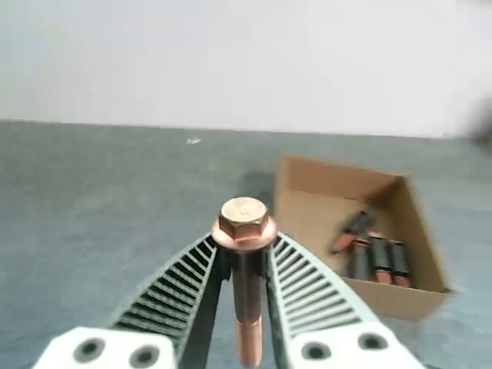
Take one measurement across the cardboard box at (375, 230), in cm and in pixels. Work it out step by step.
True size ≈ 19.7 cm
Edge pixels: (289, 157), (449, 294)
Size in pixels = √((449 − 289)² + (294 − 157)²) = 211 px
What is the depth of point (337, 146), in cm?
52.8
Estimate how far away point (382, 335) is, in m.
0.076
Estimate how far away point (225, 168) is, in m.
0.448
